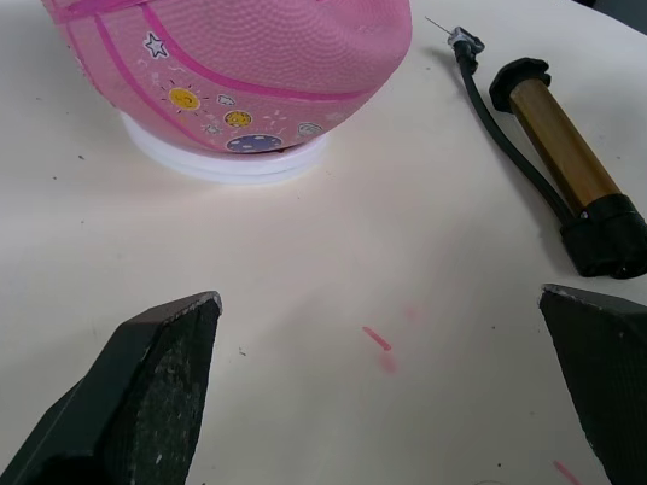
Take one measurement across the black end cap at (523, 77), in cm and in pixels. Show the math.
Physical span ≈ 4.6 cm
Endpoints: (492, 100), (544, 62)
Apparent span = sqrt((544 - 492)^2 + (100 - 62)^2) = 64 px
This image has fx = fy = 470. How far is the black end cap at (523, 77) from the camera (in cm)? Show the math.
Depth = focal length * physical span / apparent span = 470 * 4.6 / 64 = 33.8 cm
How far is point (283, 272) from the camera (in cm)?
19.7
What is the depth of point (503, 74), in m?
0.342
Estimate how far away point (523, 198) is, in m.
0.277
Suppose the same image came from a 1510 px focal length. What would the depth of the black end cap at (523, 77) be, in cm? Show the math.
Depth = focal length * physical span / apparent span = 1510 * 4.6 / 64 = 108.5 cm
